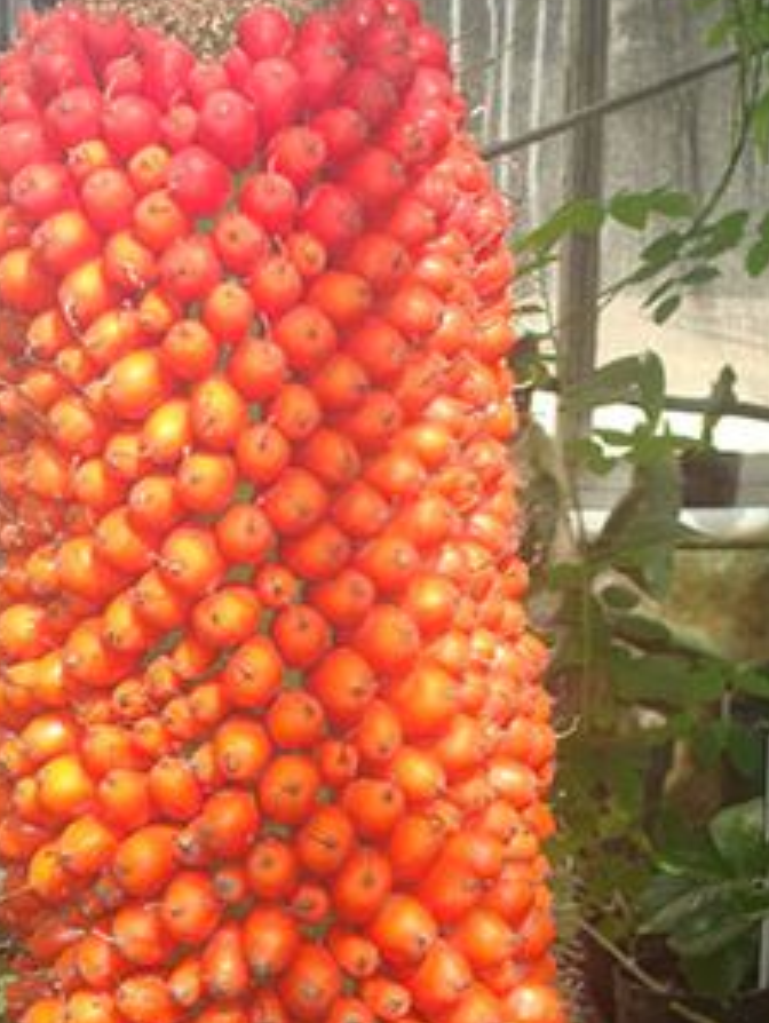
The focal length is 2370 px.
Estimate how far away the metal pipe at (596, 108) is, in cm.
161.9
